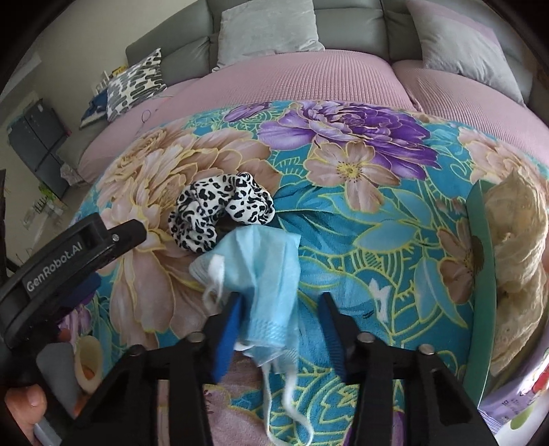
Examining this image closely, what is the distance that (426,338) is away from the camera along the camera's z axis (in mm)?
94

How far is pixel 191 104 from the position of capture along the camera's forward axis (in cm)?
39.0

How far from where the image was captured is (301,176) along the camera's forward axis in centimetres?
17.8

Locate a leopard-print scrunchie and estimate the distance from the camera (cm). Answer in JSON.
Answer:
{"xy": [219, 209], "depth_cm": 13.2}

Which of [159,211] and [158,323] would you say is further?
[159,211]

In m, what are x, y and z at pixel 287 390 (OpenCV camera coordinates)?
(0.005, 0.086, 0.101)

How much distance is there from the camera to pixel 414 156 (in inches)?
6.34

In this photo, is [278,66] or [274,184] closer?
[274,184]

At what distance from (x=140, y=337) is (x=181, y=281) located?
0.07m

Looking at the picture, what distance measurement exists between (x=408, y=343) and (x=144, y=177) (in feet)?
1.10

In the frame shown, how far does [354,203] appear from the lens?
152mm

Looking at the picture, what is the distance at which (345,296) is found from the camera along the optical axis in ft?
0.40

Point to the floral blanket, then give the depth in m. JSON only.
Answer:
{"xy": [377, 240], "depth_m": 0.133}

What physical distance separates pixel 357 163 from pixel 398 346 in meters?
0.15

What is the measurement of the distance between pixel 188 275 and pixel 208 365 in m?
0.10

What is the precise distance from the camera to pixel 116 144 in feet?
1.85

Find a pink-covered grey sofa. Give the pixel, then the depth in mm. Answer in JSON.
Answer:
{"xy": [308, 79], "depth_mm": 309}

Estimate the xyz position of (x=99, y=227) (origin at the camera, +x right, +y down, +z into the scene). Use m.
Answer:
(-0.079, -0.007, 0.068)

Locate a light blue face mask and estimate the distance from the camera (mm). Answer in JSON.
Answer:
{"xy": [264, 268], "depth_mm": 115}

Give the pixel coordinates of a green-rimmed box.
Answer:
(484, 274)

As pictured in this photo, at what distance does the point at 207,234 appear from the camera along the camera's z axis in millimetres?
128

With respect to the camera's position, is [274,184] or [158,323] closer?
[158,323]
